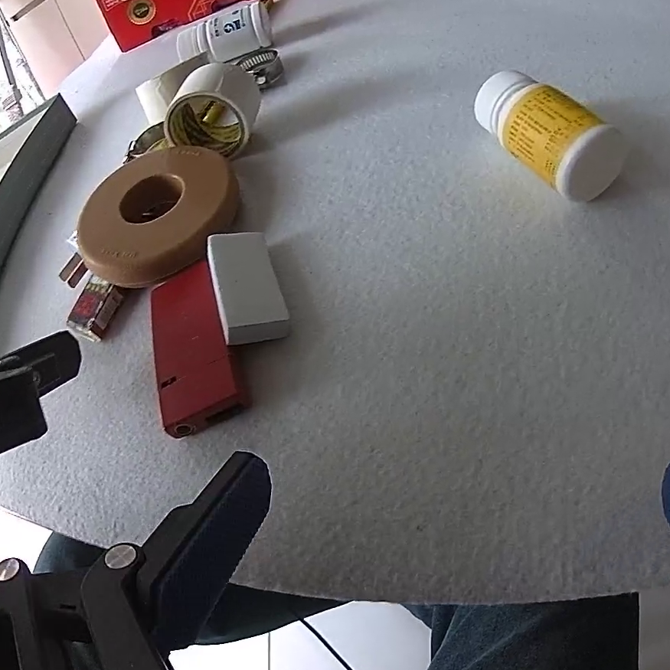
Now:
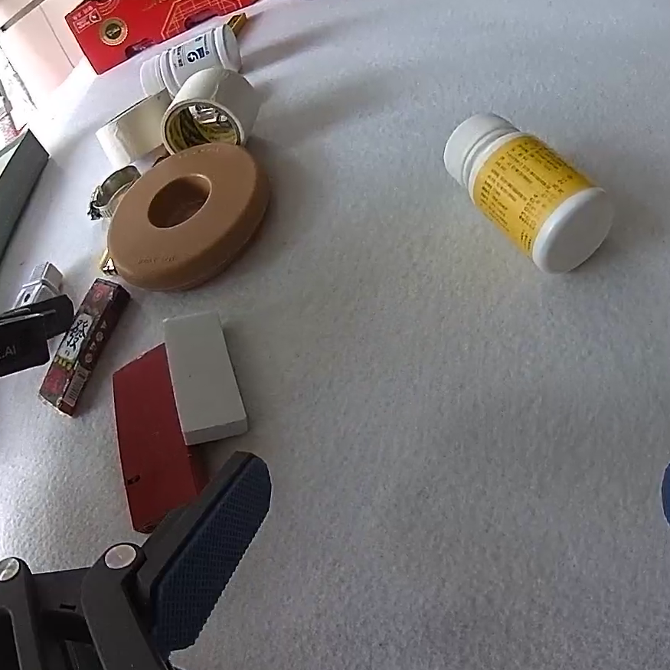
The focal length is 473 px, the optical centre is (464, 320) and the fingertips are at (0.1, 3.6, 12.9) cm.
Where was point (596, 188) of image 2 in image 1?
[610, 125]
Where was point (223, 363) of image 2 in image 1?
[267, 273]
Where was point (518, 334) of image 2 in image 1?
[544, 250]
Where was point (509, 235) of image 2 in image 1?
[534, 167]
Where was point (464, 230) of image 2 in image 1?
[492, 168]
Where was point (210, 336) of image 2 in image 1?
[255, 250]
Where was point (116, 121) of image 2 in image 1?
[159, 78]
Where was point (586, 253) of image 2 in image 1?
[602, 185]
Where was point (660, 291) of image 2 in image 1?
[667, 221]
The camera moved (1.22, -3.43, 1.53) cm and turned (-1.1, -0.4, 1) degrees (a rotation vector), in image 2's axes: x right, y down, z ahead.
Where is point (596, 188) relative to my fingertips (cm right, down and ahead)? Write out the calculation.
Same point in image 1: (610, 125)
Lens distortion: too large to triangulate
Depth ≈ 14.0 cm
Right of the camera ≈ 4.2 cm
Down from the camera ≈ -4.1 cm
Offset = (right, down, depth) - fingertips = (4.2, -4.1, 14.0) - (0.1, 3.6, 12.9) = (4.1, -7.7, 1.1) cm
Between the fingers? no
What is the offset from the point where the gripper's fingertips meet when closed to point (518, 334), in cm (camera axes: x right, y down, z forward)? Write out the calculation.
Same point in image 1: (544, 250)
Lens distortion: small
Without the rotation = (544, 250) rotated by (1.1, 0.4, -1) degrees = (546, 239)
Shift in y = 239 - 334 = -95 px
Pixels from centre = 239 - 320 = -81 px
Depth = (focal length * move down - pixels from centre * move ahead) / shift = (473 * (-3.43) - (-81) * 1.53) / (-95) = (-1622.39 - (-123.93)) / (-95) = -1498.46 / (-95) = 15.8 cm
Right of the camera = (x - centre x) * depth / focal length = (518 - 464) * 15.8 / 473 = 1.8 cm
Down from the camera = (y - centre y) * depth / focal length = (334 - 320) * 15.8 / 473 = 0.5 cm
Offset = (right, down, depth) - fingertips = (1.8, 0.5, 15.8) - (0.1, 3.6, 12.9) = (1.7, -3.1, 2.9) cm
Between the fingers? no
